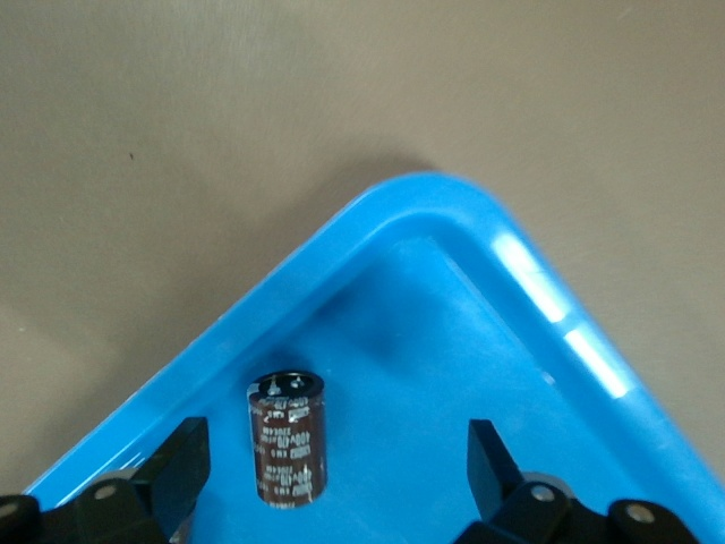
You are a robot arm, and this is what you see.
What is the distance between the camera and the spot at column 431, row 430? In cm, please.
I'd estimate 19.2 cm.
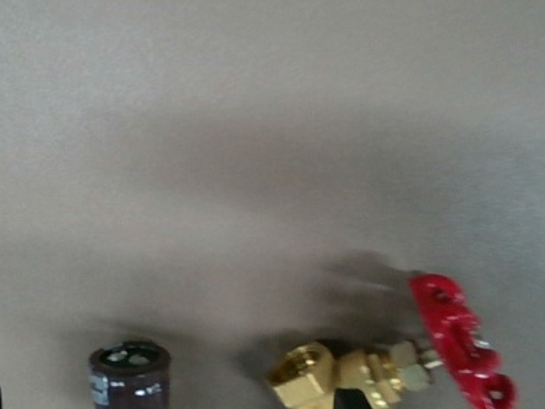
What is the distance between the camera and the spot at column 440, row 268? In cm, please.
I'd estimate 21.5 cm.
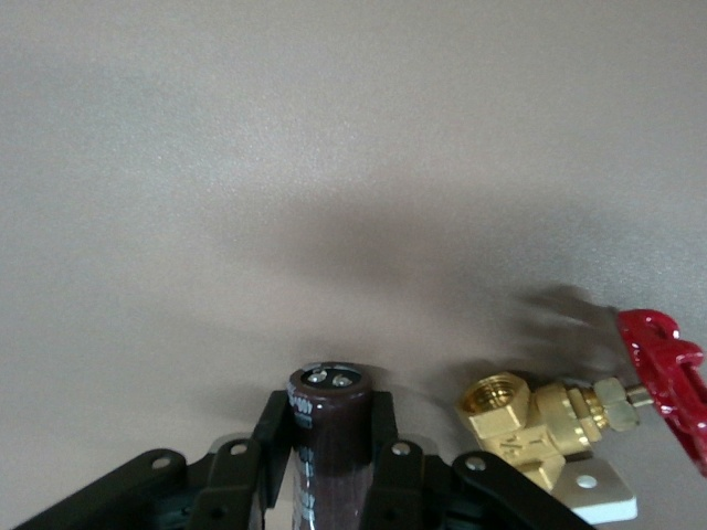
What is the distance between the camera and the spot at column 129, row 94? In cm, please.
I'd estimate 15.1 cm.
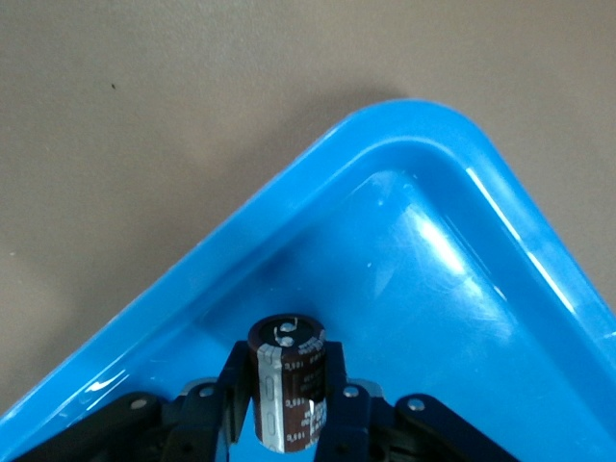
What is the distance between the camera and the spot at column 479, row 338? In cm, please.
I'd estimate 16.8 cm.
